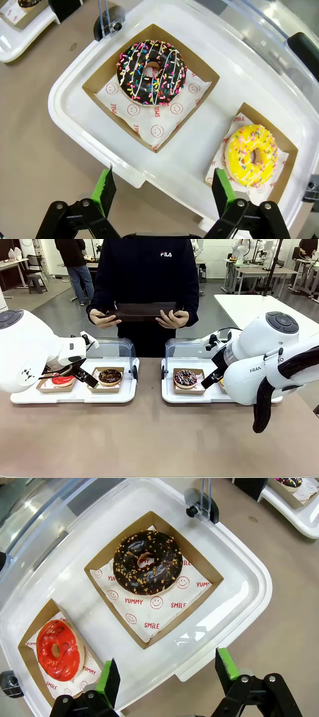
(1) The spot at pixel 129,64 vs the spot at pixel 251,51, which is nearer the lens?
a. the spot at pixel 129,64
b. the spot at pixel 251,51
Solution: a. the spot at pixel 129,64
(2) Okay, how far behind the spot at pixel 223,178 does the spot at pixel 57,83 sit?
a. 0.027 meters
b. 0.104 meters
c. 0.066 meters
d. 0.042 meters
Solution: b. 0.104 meters
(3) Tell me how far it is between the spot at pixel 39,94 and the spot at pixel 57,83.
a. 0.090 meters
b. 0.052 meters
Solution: b. 0.052 meters
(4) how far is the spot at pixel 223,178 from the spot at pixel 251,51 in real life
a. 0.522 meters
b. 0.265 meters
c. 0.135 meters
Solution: b. 0.265 meters
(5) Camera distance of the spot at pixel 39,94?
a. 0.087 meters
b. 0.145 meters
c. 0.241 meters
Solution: c. 0.241 meters
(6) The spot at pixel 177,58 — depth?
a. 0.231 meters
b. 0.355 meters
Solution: a. 0.231 meters
